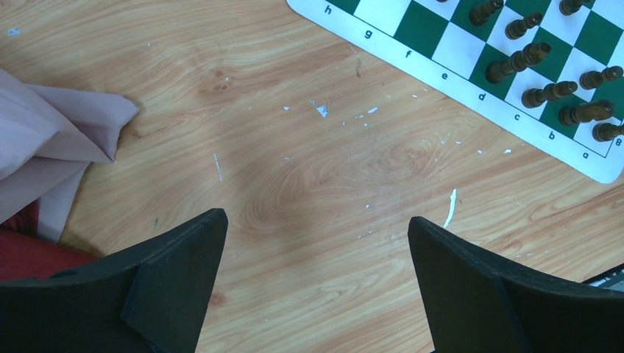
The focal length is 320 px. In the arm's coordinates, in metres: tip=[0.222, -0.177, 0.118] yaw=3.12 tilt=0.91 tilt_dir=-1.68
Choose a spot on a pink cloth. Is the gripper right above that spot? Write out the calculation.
Pink cloth: at (51, 140)
Spot straight below the gripper: (302, 206)
Offset right in the image ~ -0.140 m
Offset up in the image ~ 0.038 m
Image right, in the arm's axes = (cos(yaw), sin(yaw)) = (cos(3.12), sin(3.12)) = (-1.000, 0.022)
Image up, in the arm's axes = (-sin(yaw), cos(yaw)) = (-0.022, -1.000)
Move = offset right * image right + offset up * image up = -0.140 * (-1.000, 0.022) + 0.038 * (-0.022, -1.000) = (0.139, -0.041) m
Goal = tip + move = (0.222, -0.177) + (0.139, -0.041) = (0.361, -0.218) m
Distance to move = sqrt(0.139**2 + (-0.041)**2) = 0.145 m
Lined up (within 0.02 m)? 0.145 >= 0.02, so no
